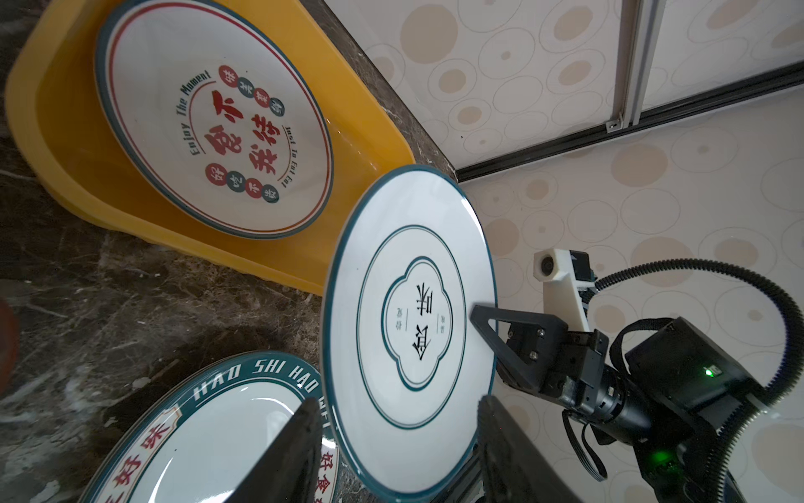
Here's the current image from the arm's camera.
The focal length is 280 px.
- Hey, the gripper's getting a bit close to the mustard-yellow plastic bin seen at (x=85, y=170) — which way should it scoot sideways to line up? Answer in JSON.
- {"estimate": "left"}
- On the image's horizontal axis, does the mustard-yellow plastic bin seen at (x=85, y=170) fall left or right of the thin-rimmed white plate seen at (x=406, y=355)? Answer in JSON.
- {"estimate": "left"}
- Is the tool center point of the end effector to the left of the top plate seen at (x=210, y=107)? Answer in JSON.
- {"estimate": false}
